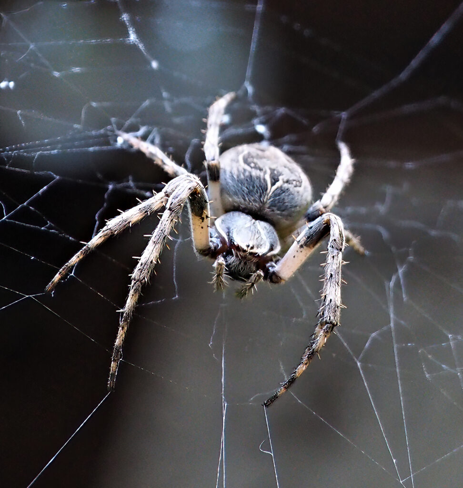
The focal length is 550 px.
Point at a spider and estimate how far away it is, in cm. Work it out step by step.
Location: (239, 226)
Endpoints: (112, 219), (356, 238)
Span in pixels = sqrt((356 - 112)^2 + (238 - 219)^2) = 245 px
Physical span ≈ 2.7 cm
Depth = focal length * physical span / span in pixels = 550 * 2.7 / 245 = 6.1 cm
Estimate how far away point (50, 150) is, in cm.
6.1
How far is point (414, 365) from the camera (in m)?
0.07
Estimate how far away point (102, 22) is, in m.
0.07
